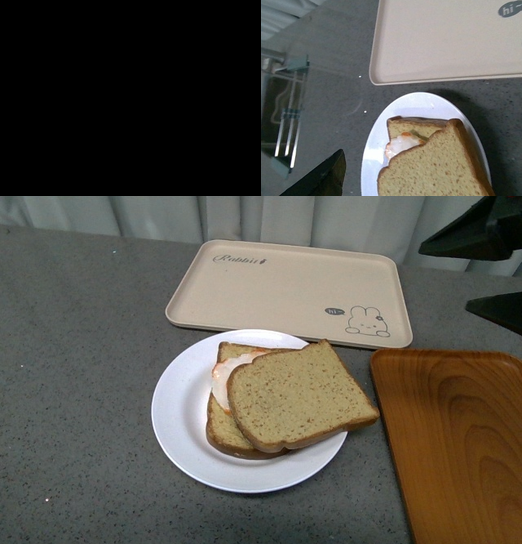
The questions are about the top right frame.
### Alignment to the plate near 372,159, two components please: lateral and vertical. In mm, please.
84 left; 205 down

### How deep is the plate near 372,159 relative to the fingertips, in the gripper's pointing direction in mm? Just the number.
211

